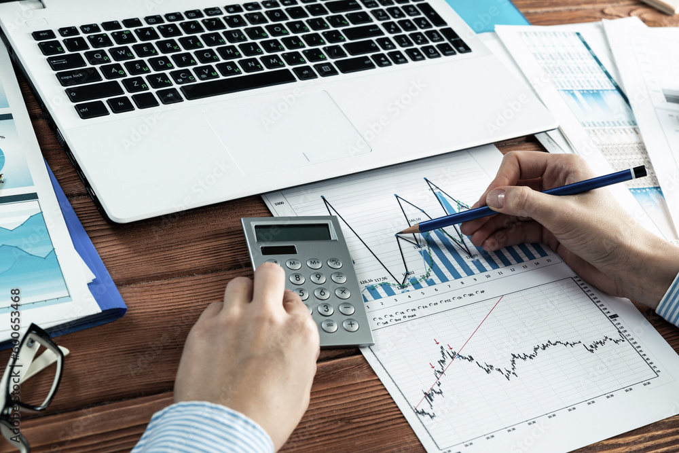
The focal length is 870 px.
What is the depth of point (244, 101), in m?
0.644
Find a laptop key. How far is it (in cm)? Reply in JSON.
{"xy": [237, 83], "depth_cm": 65.0}
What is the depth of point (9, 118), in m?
0.608
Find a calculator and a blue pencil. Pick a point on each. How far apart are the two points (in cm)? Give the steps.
Calculator: pixel (315, 272), depth ~ 57.1 cm
Blue pencil: pixel (551, 191), depth ~ 62.1 cm
Gap across the image ~ 17.7 cm
Depth gap = 62.1 - 57.1 = 5.0 cm
Distance = sqrt(gap across the image**2 + depth gap**2) = sqrt(17.7**2 + 5.0**2) = 18.4 cm
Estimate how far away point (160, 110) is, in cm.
61.8
